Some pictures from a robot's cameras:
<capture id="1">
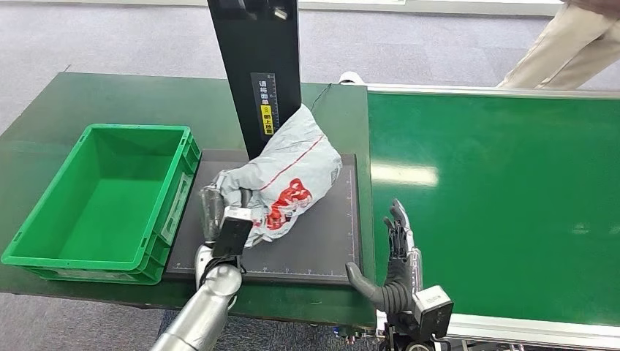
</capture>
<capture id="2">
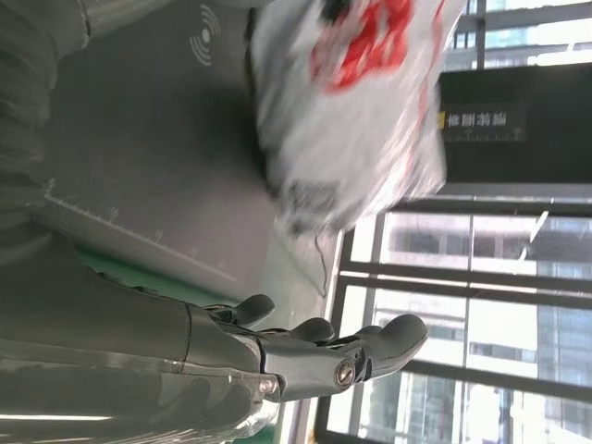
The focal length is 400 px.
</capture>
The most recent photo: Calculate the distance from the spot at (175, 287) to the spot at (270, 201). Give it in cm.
20.5 centimetres
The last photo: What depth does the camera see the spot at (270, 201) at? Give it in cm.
54.1 centimetres
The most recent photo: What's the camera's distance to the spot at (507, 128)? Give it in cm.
41.5 centimetres
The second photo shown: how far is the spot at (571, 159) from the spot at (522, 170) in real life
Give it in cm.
4.6 centimetres
